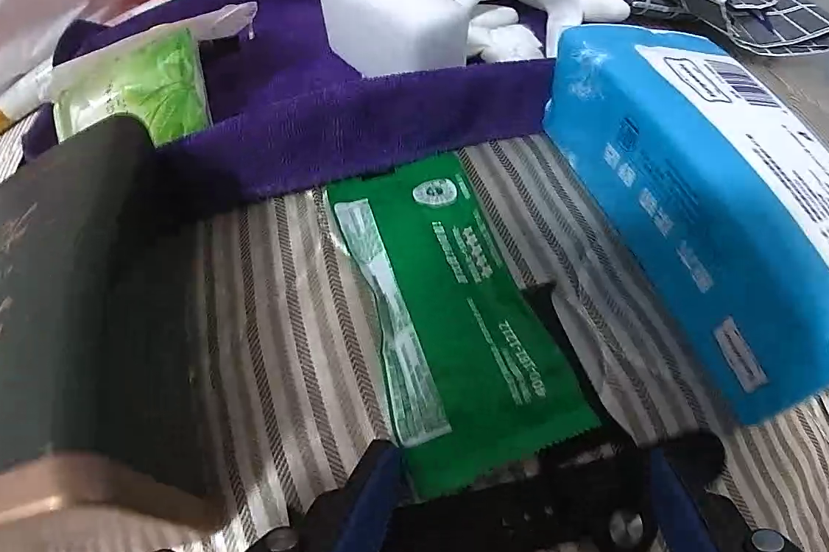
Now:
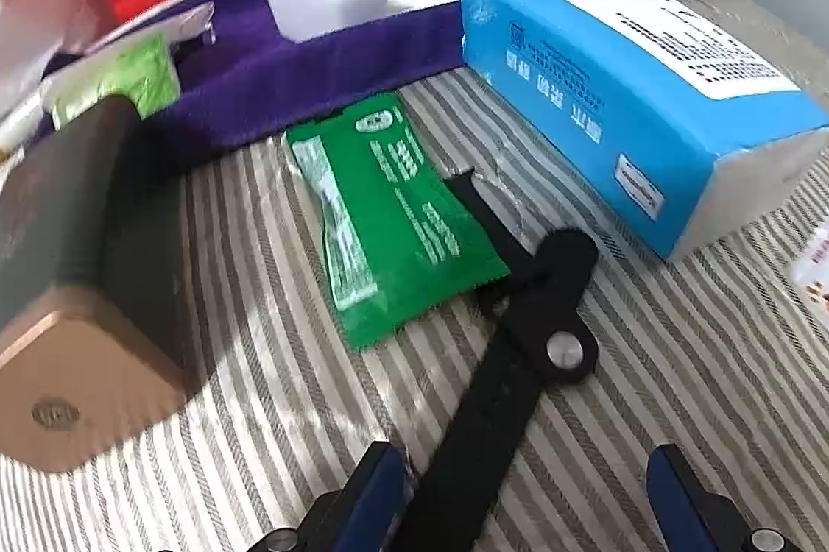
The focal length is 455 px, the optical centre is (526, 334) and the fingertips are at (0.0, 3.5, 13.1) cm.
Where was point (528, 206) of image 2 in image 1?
[611, 343]
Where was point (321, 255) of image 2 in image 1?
[374, 372]
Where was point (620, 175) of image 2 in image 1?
[720, 335]
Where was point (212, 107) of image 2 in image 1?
[242, 149]
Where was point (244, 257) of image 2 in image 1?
[276, 359]
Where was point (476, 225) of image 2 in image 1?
[565, 365]
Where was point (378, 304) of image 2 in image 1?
[449, 448]
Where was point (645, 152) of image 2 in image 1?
[757, 328]
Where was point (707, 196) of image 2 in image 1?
[808, 389]
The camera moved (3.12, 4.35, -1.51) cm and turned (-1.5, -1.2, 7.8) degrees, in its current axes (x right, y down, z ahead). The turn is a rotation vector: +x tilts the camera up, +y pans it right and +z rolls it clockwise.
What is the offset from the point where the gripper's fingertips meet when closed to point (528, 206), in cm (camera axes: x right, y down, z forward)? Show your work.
Same point in image 1: (611, 343)
Lens distortion: small
Without the rotation = (611, 343) rotated by (1.5, 1.2, -7.8) degrees = (621, 319)
Parallax in y = 319 - 206 = 113 px
Pixels from centre = 319 - 334 = -15 px
Depth = (focal length · move down - pixels from centre · move ahead) / parallax = (455 · 4.35 - (-15) · (-1.51)) / 113 = (1979.25 - 22.65) / 113 = 1956.6 / 113 = 17.3 cm
Right of the camera = (x - centre x) · depth / focal length = (528 - 526) · 17.3 / 455 = 0.1 cm
Down from the camera = (y - centre y) · depth / focal length = (206 - 334) · 17.3 / 455 = -4.9 cm
From the fingertips = (right, down, depth) - fingertips = (0.1, -4.9, 17.3) - (0.0, 3.5, 13.1) = (0.1, -8.4, 4.2) cm
Between the fingers? no
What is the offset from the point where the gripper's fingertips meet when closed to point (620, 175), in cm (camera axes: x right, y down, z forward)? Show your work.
Same point in image 1: (720, 335)
Lens distortion: small
Without the rotation = (720, 335) rotated by (1.5, 1.2, -7.8) degrees = (729, 296)
Parallax in y = 296 - 175 = 121 px
Pixels from centre = 296 - 334 = -38 px
Depth = (focal length · move down - pixels from centre · move ahead) / parallax = (455 · 4.35 - (-38) · (-1.51)) / 121 = (1979.25 - 57.38) / 121 = 1921.87 / 121 = 15.9 cm
Right of the camera ≈ 3.5 cm
Down from the camera ≈ -5.9 cm
From the fingertips = (right, down, depth) - fingertips = (3.5, -5.9, 15.9) - (0.0, 3.5, 13.1) = (3.5, -9.4, 2.8) cm
Between the fingers? no
